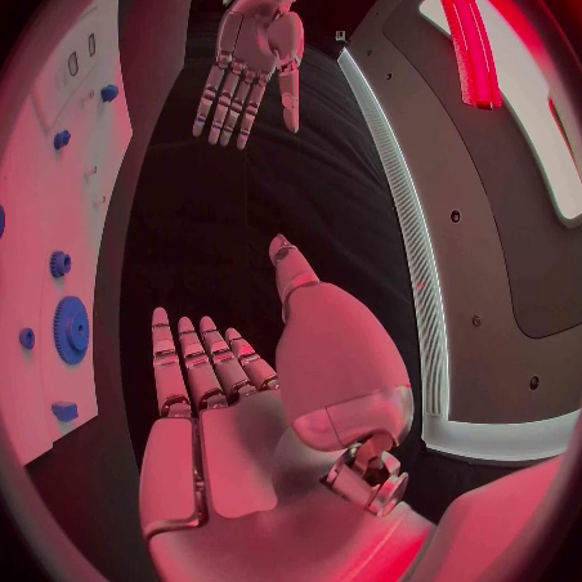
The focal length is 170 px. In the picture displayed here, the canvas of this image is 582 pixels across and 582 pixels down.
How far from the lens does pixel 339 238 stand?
0.719 meters

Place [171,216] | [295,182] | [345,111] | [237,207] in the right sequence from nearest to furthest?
[171,216]
[237,207]
[295,182]
[345,111]

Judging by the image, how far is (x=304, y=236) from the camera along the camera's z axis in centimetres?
64.0

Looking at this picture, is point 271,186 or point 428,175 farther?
point 428,175

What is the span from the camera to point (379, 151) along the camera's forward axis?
1264mm

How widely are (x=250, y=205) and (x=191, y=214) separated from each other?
205mm

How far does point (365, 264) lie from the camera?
29.85 inches

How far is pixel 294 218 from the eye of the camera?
2.101ft

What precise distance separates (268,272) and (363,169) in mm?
958

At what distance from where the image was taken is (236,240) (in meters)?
0.522

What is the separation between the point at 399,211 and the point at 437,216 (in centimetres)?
28.6

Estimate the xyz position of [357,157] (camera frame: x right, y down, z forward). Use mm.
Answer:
(463, -738, 1015)

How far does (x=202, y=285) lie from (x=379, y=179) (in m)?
1.267

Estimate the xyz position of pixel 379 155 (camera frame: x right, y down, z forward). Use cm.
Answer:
(78.6, -95.8, 123.7)

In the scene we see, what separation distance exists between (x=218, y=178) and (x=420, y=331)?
3.981 ft

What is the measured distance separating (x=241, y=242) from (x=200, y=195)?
204mm

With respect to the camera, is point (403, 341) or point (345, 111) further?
point (345, 111)

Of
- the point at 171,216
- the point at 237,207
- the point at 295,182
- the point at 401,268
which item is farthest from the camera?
the point at 401,268

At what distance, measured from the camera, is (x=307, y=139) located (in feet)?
2.702

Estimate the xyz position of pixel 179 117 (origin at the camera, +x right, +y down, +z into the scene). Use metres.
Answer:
(-0.505, -0.631, 0.534)

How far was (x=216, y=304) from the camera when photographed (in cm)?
45.2

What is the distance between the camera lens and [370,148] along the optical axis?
1.172 meters

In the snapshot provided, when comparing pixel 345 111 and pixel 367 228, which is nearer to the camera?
pixel 367 228
